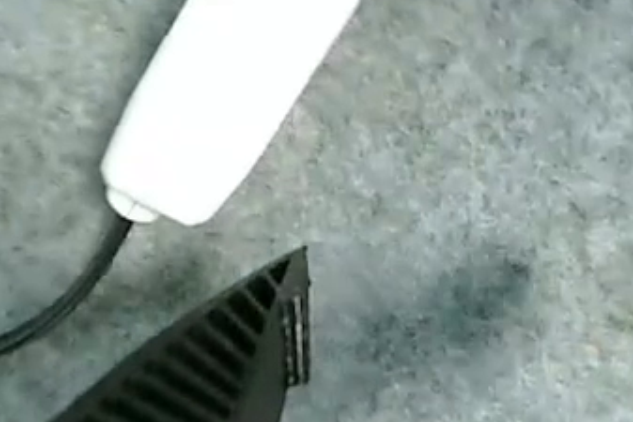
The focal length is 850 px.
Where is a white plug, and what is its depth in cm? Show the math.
Position in the image: (271, 0)
Edge pixels: (166, 37), (291, 107)
Size in the image = sqrt((291 - 166)^2 + (107 - 37)^2) = 143 px
Actual size: about 2.3 cm
Distance from the camera = focal length * actual size / size in the image = 850 * 2.3 / 143 = 13.7 cm
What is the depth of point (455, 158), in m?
0.150
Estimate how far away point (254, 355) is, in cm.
10.8
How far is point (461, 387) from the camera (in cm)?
16.3
